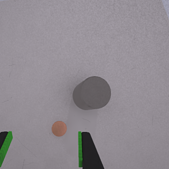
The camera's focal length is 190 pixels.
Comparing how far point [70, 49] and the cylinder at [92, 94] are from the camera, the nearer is the cylinder at [92, 94].
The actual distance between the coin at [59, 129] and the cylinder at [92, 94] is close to 6 cm.
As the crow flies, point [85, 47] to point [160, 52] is 12 cm.
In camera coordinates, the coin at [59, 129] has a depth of 24 cm.
